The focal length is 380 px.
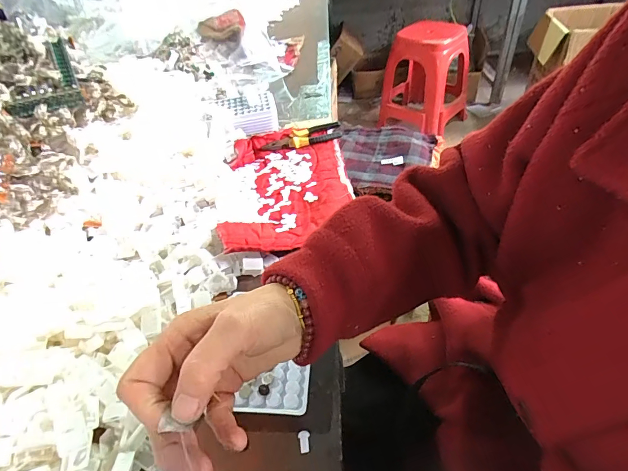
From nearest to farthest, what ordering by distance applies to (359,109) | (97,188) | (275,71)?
(97,188) → (275,71) → (359,109)

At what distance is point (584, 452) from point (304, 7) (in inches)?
63.02

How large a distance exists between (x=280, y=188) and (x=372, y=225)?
12.59 inches

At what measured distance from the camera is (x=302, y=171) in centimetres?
61.4

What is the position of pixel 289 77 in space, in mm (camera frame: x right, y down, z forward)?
(-61, -398, 949)

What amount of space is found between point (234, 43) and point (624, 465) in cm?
104.9

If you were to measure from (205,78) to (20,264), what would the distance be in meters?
0.571

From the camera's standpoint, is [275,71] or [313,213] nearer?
[313,213]

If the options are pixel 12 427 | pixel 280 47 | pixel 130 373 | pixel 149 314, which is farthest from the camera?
pixel 280 47

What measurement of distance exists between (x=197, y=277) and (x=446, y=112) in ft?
6.112

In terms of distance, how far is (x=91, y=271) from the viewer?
454mm

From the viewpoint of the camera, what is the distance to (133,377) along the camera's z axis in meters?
0.212

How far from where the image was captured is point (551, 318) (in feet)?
0.811

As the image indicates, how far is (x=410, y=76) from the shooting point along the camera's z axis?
81.94 inches

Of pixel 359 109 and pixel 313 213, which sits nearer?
pixel 313 213

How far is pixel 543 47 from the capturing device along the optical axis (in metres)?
1.633

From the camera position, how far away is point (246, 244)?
18.13 inches

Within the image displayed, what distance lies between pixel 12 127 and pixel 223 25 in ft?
2.196

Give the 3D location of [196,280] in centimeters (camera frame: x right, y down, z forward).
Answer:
(-13.7, 5.2, 44.0)

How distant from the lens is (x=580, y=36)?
1587 millimetres

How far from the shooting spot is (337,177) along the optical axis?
602mm

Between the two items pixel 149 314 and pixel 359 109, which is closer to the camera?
pixel 149 314

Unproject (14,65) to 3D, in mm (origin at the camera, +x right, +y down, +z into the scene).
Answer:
(-418, -237, 528)
